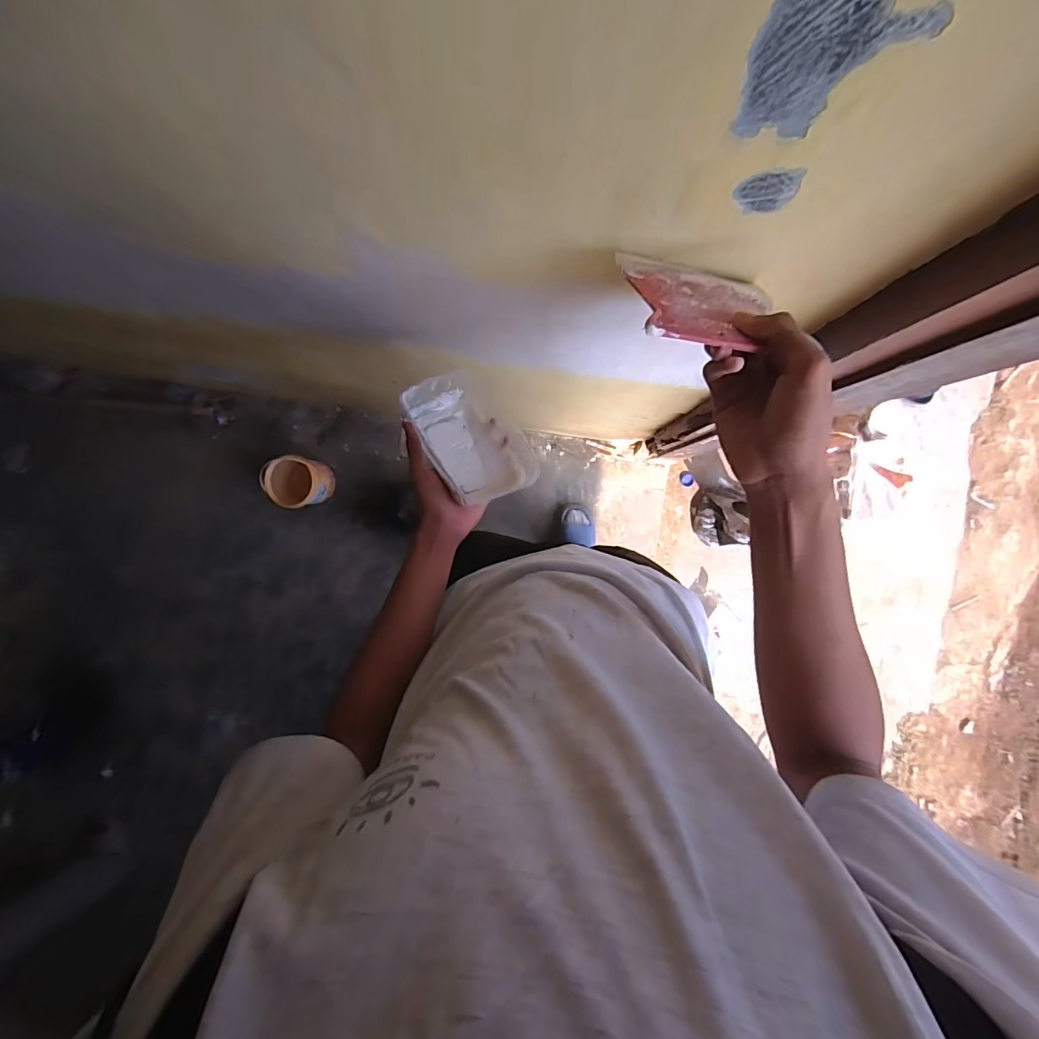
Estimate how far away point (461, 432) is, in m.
0.54
